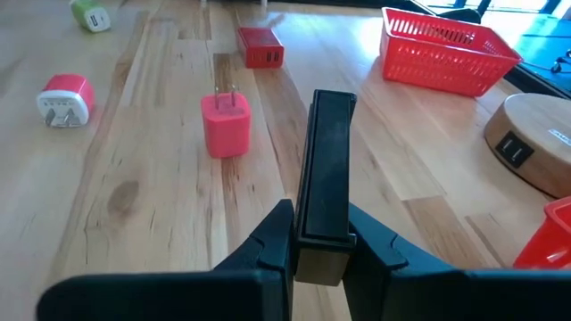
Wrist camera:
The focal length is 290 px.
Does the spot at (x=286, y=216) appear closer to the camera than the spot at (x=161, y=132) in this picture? yes
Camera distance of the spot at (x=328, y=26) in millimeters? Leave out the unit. 481
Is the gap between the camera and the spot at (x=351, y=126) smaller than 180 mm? no
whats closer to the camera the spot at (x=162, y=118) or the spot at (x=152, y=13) spot at (x=162, y=118)
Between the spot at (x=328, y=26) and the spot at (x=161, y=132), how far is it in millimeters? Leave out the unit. 355
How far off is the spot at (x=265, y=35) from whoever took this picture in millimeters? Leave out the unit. 353
